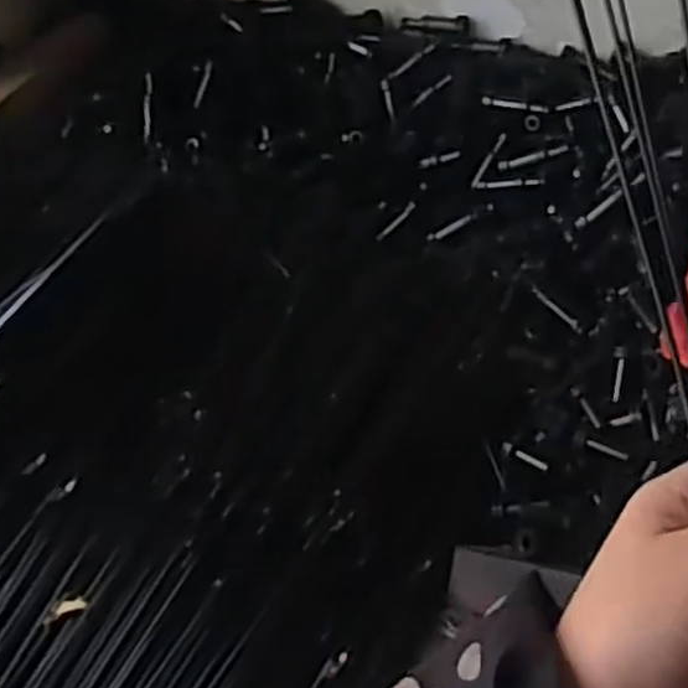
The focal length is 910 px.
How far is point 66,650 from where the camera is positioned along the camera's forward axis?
0.547 metres

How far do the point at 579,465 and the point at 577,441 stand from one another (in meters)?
0.018

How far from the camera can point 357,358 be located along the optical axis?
2.167ft

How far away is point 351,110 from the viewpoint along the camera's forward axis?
0.854 m

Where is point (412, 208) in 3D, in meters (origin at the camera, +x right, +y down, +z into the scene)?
(0.063, -0.119, 0.797)

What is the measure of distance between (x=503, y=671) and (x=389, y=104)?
25.83 inches

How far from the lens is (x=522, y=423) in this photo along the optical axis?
2.055 feet

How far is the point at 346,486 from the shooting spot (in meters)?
0.596

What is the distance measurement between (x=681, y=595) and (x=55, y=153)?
2.097 feet

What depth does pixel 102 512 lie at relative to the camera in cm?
59.5

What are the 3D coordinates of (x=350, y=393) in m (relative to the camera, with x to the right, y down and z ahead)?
(0.009, 0.033, 0.644)

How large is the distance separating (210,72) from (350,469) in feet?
1.510

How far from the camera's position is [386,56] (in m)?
0.872

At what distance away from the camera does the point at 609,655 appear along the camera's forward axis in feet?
0.953

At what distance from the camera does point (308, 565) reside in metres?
0.569

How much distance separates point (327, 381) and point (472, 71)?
1.224 ft

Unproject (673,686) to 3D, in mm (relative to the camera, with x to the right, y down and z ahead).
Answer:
(108, 112, 291)
